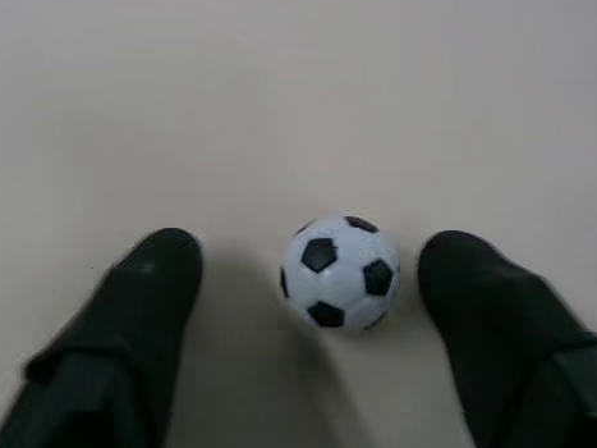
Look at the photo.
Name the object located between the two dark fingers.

A small toy soccer ball

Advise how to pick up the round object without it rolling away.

Center the fingers on either side of it and close them slowly and evenly.

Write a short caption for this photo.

Miniature soccer ball between two dark gripper fingers

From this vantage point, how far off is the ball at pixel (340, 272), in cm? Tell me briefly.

The ball at pixel (340, 272) sits about 8.8 cm away.

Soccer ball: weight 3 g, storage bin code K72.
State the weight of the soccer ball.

3 g

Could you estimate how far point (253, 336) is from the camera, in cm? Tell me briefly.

Close to 9.5 cm.

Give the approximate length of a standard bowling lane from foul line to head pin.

About 60 feet (18.3 m)

